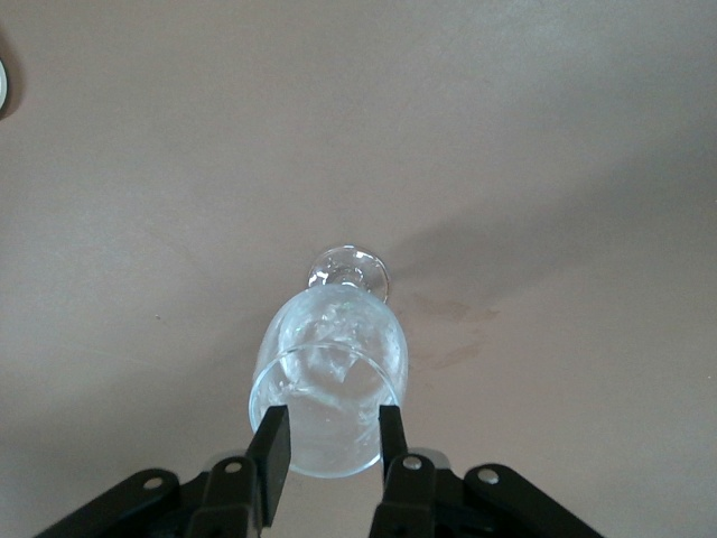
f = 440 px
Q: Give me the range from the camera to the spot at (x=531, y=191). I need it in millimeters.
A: 344 millimeters
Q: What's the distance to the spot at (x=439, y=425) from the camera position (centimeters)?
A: 39.8 centimeters
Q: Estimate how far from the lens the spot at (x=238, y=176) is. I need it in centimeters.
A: 34.8 centimeters
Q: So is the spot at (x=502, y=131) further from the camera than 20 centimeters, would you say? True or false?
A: True
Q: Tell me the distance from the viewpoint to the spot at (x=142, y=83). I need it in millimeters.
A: 333 millimeters
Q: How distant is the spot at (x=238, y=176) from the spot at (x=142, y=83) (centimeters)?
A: 10.0 centimeters
